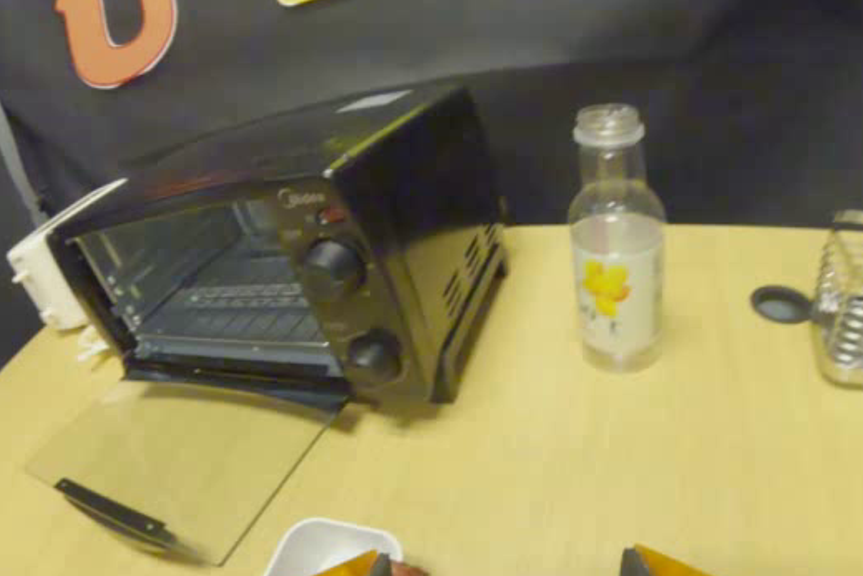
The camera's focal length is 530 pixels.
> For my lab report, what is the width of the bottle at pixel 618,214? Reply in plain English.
Width-wise, the bottle at pixel 618,214 comes in at 0.056 m.
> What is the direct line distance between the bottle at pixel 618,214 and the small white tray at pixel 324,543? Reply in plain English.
The Euclidean distance from the bottle at pixel 618,214 to the small white tray at pixel 324,543 measures 0.265 m.
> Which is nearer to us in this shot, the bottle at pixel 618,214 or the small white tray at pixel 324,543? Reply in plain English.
Comparing the bottle at pixel 618,214 and the small white tray at pixel 324,543, the smaller distance from the camera belongs to the small white tray.
